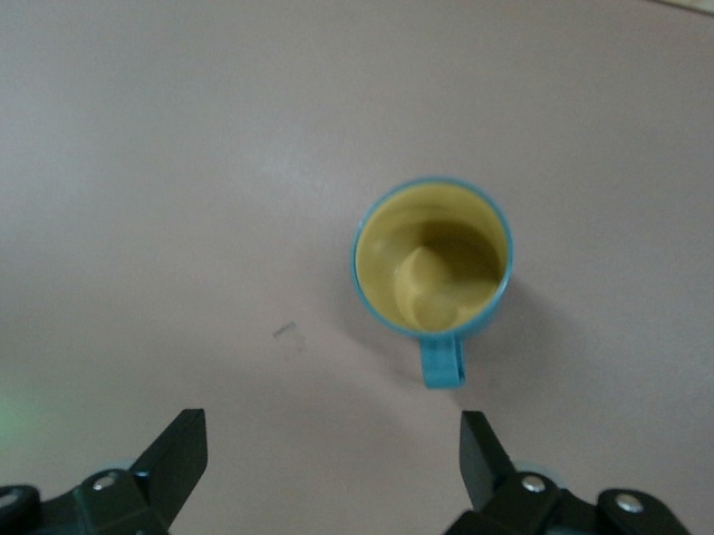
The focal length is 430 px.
<question>The spot at pixel 254,230 is how far from the camera? (Unit: centimetres) Round it.</question>
<answer>36</answer>
<question>The spot at pixel 118,144 is how far from the spot at pixel 68,65? (Unit: centimetres) Round it.</question>
<answer>14</answer>
<question>From the camera's point of view, is the spot at pixel 502,54 more than 70 centimeters away?</question>
<answer>no</answer>
